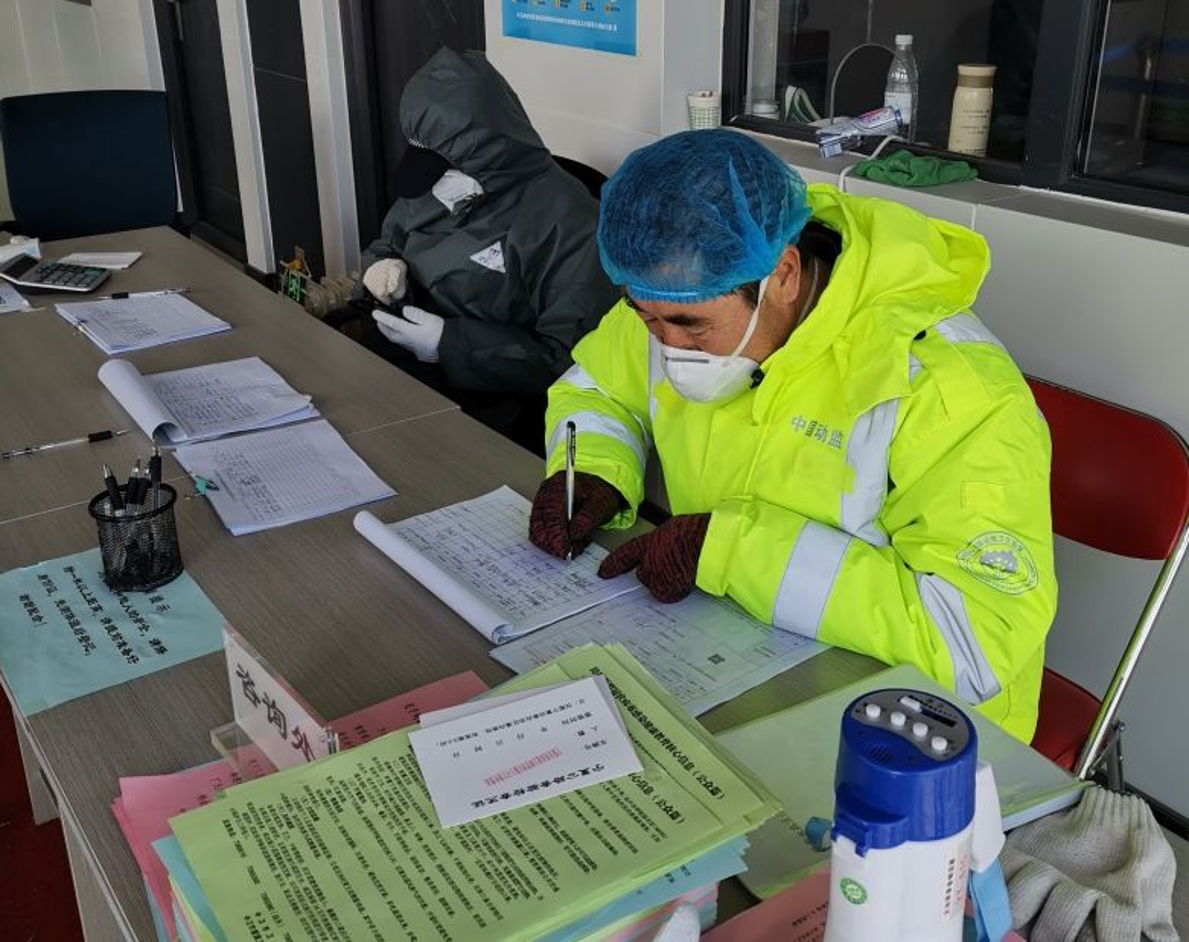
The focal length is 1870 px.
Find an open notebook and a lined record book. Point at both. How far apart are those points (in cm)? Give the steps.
Open notebook: pixel (579, 601), depth ≈ 183.6 cm
Lined record book: pixel (492, 566), depth ≈ 190.5 cm
Offset in the image plane ≈ 9.4 cm
Depth offset = 190.5 - 183.6 = 6.9 cm
Total distance = √(offset in the image plane² + depth offset²) = √(9.4² + 6.9²) = 11.7 cm
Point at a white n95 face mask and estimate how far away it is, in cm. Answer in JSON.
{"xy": [713, 367], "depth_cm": 187.9}
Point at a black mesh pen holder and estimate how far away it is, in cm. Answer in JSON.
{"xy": [139, 541], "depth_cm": 185.6}
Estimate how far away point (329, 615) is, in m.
1.828
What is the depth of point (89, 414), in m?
2.308
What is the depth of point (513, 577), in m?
1.882
